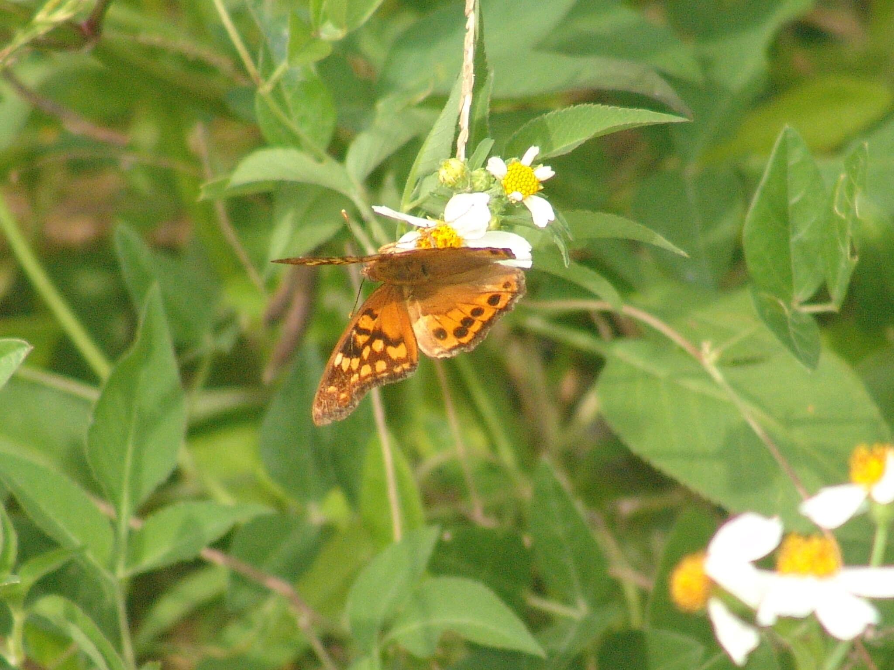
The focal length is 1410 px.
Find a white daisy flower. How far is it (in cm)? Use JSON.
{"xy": [460, 229], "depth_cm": 24.8}
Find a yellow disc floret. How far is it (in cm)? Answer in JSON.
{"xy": [690, 583], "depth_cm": 25.2}
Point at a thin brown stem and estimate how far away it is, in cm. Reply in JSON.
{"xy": [695, 354], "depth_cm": 30.2}
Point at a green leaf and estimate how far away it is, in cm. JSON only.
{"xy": [139, 416], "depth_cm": 29.0}
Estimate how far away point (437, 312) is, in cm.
27.7
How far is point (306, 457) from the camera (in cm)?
33.8
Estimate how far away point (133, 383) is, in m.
0.290
